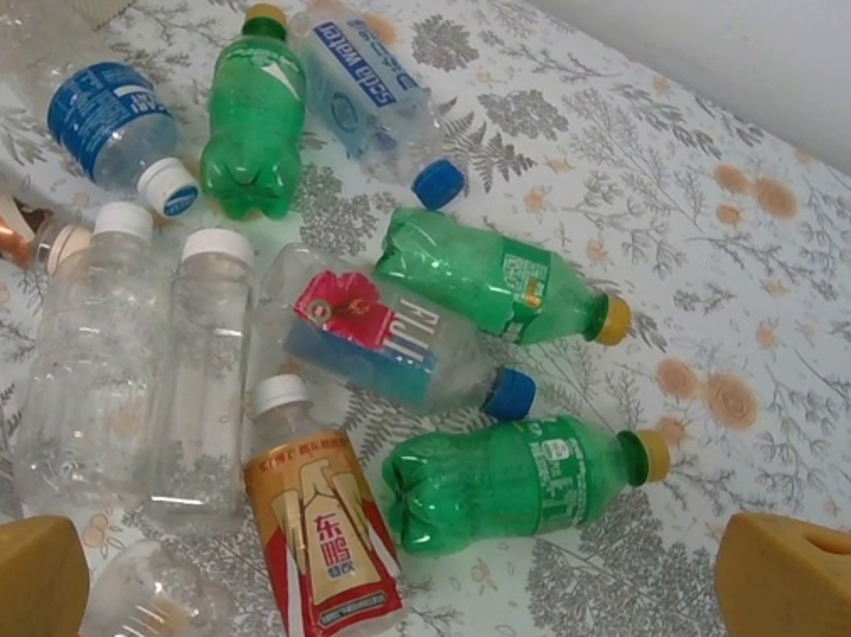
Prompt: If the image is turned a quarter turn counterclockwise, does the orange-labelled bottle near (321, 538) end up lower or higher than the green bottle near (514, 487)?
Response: lower

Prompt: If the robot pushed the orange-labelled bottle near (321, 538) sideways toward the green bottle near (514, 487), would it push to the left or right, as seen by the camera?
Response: right

